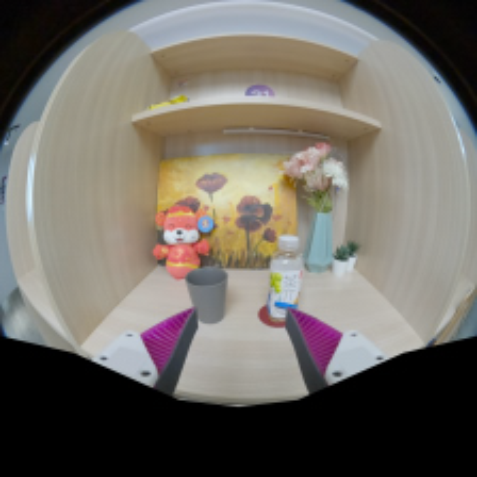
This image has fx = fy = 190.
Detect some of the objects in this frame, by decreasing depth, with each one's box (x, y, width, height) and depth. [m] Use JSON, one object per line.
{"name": "yellow flower painting", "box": [158, 153, 138, 115], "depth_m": 0.615}
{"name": "small potted plant", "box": [347, 241, 13, 29], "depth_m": 0.567}
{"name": "blue vase", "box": [305, 213, 27, 60], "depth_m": 0.565}
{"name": "small potted plant", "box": [332, 245, 17, 32], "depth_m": 0.545}
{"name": "purple round object", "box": [245, 85, 30, 11], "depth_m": 0.538}
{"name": "red plush toy", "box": [153, 207, 56, 72], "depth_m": 0.538}
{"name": "pink and white flowers", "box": [283, 143, 66, 70], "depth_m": 0.473}
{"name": "red round coaster", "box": [258, 307, 27, 21], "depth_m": 0.389}
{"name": "gray cup", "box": [185, 266, 43, 58], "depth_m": 0.339}
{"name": "clear plastic bottle", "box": [268, 234, 37, 88], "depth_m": 0.329}

